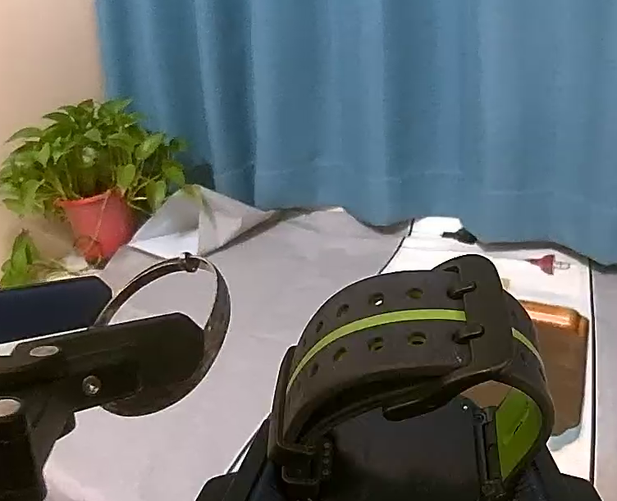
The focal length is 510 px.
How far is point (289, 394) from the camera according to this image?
3.58 inches

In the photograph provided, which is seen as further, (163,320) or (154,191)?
(154,191)

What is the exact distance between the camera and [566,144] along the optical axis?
2.187 feet

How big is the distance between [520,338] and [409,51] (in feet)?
2.569

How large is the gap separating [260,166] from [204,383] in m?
0.477

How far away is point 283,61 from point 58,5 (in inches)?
20.50

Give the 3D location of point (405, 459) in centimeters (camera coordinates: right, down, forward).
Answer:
(2.1, 4.6, 10.4)

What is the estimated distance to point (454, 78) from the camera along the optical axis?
762 mm

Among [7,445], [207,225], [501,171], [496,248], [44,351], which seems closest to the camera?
[7,445]

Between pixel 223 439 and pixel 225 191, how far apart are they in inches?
23.28

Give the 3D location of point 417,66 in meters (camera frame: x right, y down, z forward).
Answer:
(0.169, -0.306, 0.782)

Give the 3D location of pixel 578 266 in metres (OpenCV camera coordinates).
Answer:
(0.425, 0.019, 0.718)

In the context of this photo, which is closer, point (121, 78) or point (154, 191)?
point (154, 191)

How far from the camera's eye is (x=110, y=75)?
3.335 ft

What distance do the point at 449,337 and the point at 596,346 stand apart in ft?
1.840

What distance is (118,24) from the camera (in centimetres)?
96.8

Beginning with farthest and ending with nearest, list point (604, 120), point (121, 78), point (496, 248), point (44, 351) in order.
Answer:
point (121, 78) > point (496, 248) > point (604, 120) > point (44, 351)

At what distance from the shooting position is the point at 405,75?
784mm

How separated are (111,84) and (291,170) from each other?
18.67 inches

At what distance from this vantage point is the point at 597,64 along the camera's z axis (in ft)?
1.933

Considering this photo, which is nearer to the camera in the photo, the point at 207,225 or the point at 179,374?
the point at 179,374

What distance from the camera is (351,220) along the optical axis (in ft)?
3.149

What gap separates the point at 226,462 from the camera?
0.445 m
